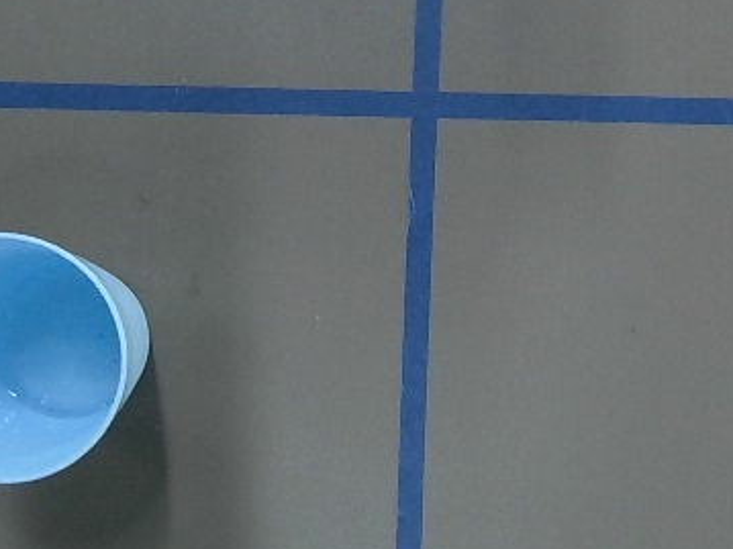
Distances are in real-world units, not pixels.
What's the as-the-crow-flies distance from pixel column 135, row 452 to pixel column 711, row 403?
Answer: 23 centimeters.
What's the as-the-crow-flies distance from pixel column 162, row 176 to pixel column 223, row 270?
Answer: 4 centimeters.
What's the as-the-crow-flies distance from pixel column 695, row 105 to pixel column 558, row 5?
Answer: 6 centimeters.
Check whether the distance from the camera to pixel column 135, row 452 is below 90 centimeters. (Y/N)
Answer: Y.
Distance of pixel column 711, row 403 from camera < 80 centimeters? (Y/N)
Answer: Y.
